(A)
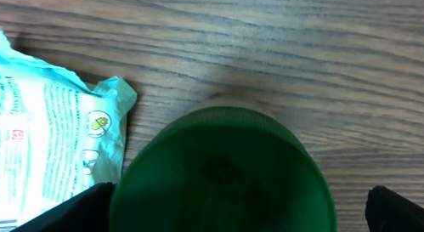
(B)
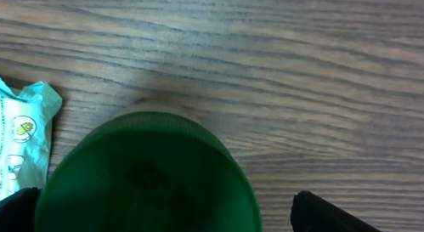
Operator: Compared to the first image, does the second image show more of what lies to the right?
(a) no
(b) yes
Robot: (b) yes
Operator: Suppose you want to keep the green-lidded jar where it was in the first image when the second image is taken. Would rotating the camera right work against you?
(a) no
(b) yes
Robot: (b) yes
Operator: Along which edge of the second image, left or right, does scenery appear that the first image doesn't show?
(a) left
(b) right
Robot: (b) right
